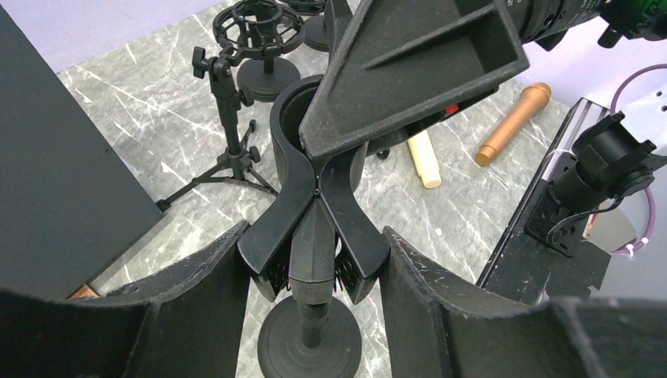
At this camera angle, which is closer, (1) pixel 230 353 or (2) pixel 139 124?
(1) pixel 230 353

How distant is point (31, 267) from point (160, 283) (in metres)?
0.325

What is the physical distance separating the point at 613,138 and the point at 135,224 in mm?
567

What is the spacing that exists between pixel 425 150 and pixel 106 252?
430 millimetres

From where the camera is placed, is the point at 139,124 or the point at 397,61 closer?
the point at 397,61

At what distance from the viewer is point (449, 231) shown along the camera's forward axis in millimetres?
464

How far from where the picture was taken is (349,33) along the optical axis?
4.56 inches

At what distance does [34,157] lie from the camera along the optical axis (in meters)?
0.285

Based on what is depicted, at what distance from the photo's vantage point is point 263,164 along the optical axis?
19.35 inches

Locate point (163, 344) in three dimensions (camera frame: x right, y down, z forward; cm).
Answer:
(-3.3, 3.0, 6.5)

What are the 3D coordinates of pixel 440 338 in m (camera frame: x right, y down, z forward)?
(0.021, 0.028, 0.064)

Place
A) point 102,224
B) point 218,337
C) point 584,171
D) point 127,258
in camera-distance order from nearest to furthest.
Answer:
point 218,337, point 102,224, point 127,258, point 584,171

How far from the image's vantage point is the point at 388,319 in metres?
0.120

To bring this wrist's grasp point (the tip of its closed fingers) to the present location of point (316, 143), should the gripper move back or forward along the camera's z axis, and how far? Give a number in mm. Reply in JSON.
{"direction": "back", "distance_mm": 36}

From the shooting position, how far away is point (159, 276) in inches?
3.45

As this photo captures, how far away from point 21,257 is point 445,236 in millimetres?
457

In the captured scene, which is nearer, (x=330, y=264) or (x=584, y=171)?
(x=330, y=264)

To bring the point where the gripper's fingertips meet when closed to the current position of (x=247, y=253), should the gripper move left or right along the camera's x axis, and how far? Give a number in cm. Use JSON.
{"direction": "left", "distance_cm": 2.3}

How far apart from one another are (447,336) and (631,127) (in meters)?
0.473

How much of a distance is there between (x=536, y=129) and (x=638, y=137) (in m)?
0.226

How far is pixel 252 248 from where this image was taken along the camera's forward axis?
11.6 cm

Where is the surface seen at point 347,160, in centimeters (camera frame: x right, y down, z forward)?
(0.6, -1.3, 13.9)

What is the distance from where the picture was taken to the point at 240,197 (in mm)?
457

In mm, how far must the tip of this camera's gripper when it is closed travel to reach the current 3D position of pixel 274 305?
265

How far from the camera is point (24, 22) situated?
489 mm

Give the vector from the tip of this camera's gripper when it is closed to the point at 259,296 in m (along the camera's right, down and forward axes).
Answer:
(-0.077, 0.102, 0.237)

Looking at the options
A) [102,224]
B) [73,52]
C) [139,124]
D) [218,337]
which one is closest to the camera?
[218,337]
